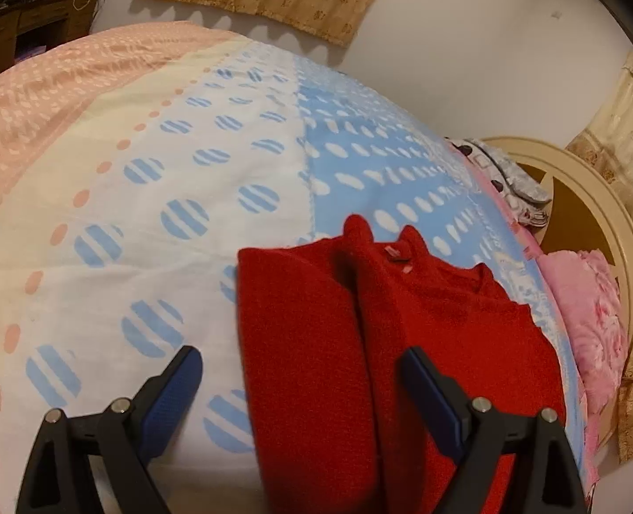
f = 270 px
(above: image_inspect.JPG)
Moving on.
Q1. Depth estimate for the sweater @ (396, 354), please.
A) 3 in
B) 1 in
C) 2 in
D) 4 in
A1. D

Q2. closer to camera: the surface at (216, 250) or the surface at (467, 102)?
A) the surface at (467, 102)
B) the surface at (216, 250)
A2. B

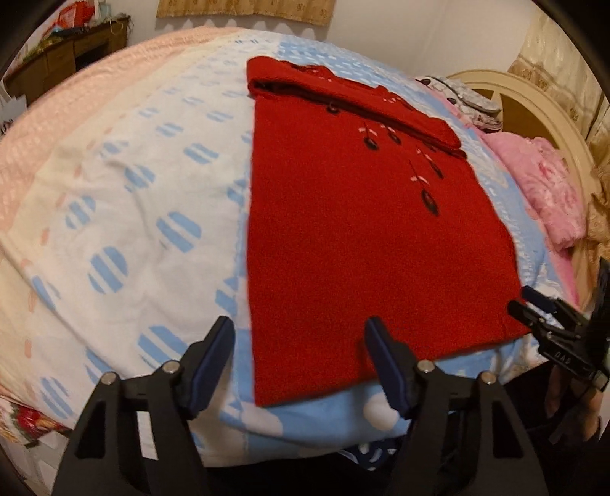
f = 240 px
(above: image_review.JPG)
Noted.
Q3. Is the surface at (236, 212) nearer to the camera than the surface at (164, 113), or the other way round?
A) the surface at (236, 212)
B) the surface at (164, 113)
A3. A

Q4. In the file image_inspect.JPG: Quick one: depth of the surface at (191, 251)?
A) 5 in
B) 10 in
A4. A

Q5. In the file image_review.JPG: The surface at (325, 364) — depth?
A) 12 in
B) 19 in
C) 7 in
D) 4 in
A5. D

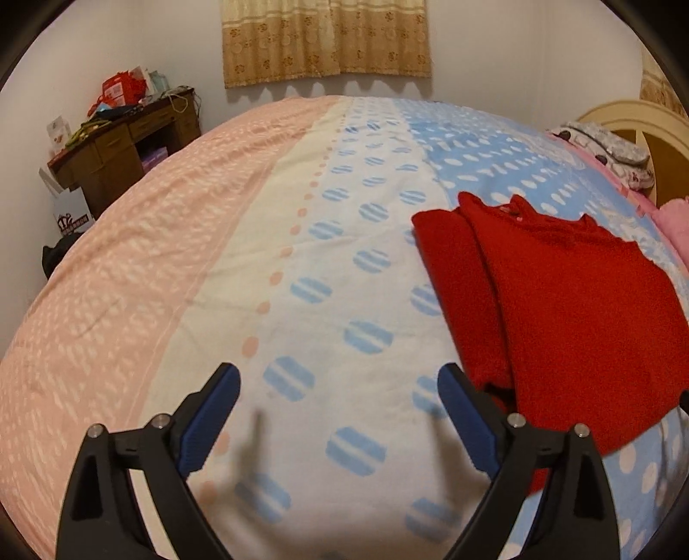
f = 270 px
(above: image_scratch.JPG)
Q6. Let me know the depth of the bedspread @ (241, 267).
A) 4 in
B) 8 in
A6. B

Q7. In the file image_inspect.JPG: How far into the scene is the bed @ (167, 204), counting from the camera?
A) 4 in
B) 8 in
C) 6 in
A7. C

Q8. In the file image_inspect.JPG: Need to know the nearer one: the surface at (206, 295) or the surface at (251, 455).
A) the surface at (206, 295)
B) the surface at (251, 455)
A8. B

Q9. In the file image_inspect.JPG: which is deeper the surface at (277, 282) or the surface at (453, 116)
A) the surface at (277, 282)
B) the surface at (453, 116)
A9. B

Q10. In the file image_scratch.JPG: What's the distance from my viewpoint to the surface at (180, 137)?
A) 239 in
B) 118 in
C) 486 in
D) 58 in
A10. D

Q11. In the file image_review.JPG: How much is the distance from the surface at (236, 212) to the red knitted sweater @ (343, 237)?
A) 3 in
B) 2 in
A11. A

